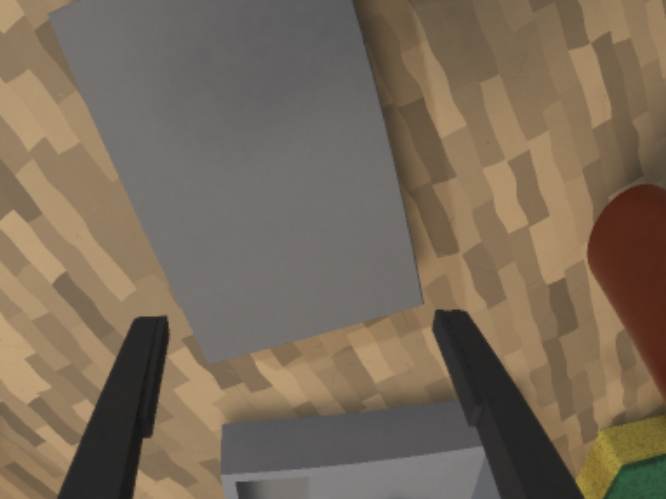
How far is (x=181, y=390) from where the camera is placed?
0.837 feet

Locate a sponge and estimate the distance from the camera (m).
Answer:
[635,475], 0.292 m

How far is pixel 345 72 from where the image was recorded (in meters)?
0.172

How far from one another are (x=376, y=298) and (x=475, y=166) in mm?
66

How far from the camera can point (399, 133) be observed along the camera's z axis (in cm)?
20.9

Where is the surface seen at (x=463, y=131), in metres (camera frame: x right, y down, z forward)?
(0.051, -0.046, 0.212)

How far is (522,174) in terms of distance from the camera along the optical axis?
225 mm

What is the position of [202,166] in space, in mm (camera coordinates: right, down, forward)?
(-42, -28, 180)

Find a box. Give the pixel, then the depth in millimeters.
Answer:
[249, 138], 178 millimeters

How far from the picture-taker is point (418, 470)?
0.305 m

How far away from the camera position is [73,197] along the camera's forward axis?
20.1 centimetres

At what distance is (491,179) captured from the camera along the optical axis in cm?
22.4

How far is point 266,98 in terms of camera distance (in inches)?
6.77

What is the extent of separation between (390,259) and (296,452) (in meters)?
0.110
